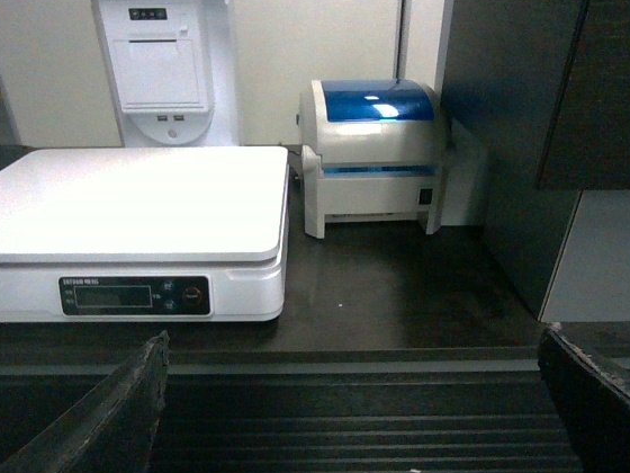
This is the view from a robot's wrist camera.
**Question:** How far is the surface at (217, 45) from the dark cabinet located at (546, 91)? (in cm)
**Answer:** I get 47.3 centimetres.

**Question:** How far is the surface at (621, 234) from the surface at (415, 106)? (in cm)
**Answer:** I get 25.6 centimetres.

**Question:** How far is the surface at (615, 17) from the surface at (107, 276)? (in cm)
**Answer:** I get 39.5 centimetres.

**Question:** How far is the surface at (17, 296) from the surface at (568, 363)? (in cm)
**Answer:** I get 42.7 centimetres.

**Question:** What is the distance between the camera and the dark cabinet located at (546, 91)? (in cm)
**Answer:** It's 29.4 centimetres away.

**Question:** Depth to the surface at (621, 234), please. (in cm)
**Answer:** It's roughly 37.5 centimetres from the lens.

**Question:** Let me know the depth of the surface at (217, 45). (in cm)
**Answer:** Roughly 63.2 centimetres from the viewpoint.

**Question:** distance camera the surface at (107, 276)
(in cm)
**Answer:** Its depth is about 37.7 centimetres.

